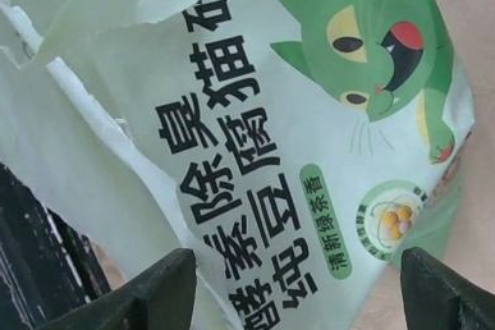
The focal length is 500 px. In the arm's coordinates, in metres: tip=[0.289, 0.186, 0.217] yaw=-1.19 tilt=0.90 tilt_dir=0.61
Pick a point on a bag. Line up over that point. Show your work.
Bag: at (271, 129)
Spot straight below the gripper: (349, 232)
Offset right in the picture ≈ -0.029 m
Offset up in the picture ≈ 0.046 m
Picture right, in the arm's axes = (cos(yaw), sin(yaw)) = (cos(-1.19), sin(-1.19)) = (0.372, -0.928)
Picture up, in the arm's axes = (-sin(yaw), cos(yaw)) = (0.928, 0.372)
Move = offset right * picture right + offset up * picture up = -0.029 * (0.372, -0.928) + 0.046 * (0.928, 0.372) = (0.032, 0.044) m
Target = tip + move = (0.289, 0.186) + (0.032, 0.044) = (0.321, 0.230) m
Distance to move = sqrt(0.032^2 + 0.044^2) = 0.054 m
Already lined up (within 0.02 m)? 0.054 >= 0.02, so no
